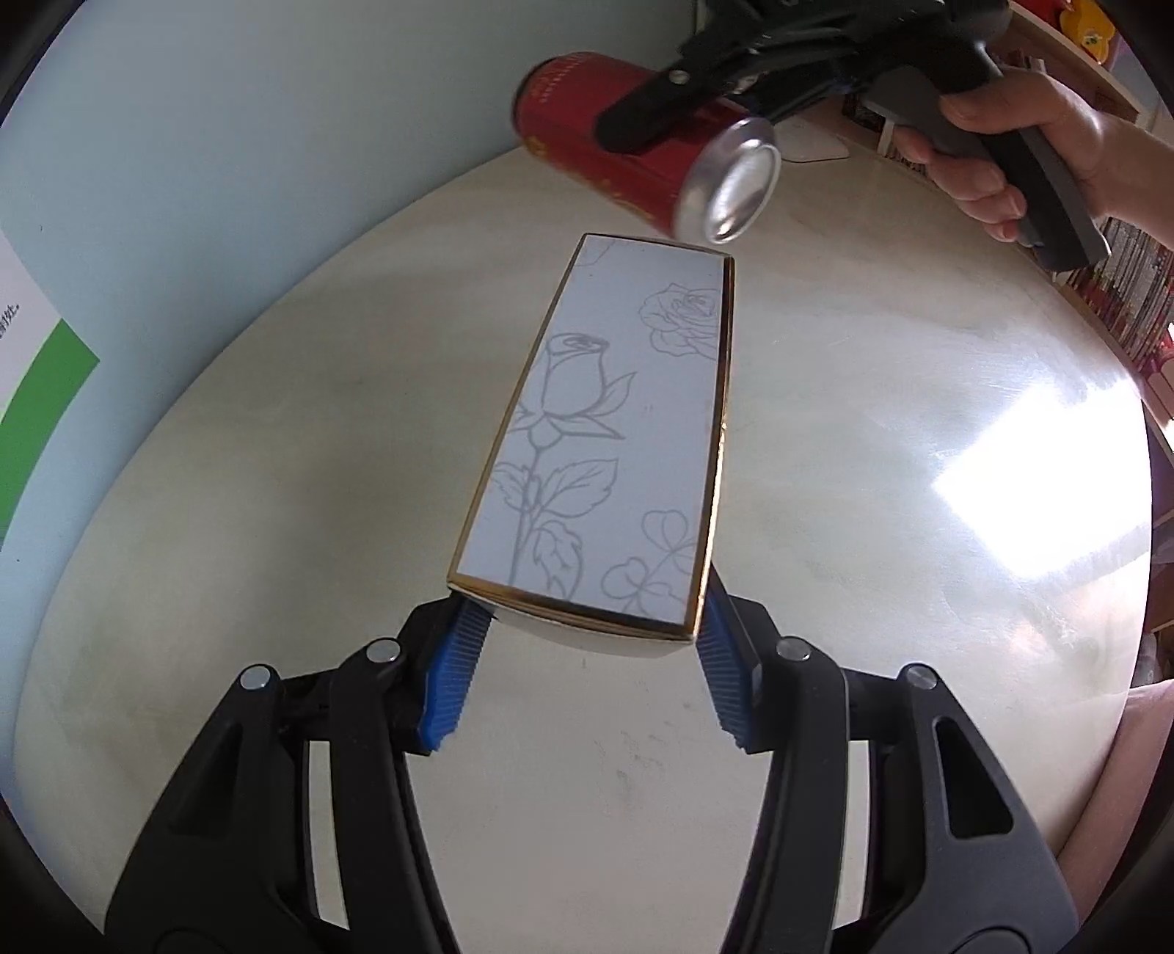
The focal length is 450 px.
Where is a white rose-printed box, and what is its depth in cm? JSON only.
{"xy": [610, 441], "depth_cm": 9.2}
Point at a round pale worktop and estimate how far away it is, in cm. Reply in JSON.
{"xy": [918, 588], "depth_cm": 17.1}
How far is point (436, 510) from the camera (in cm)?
20.6
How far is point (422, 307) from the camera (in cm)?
28.0
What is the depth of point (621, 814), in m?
0.140
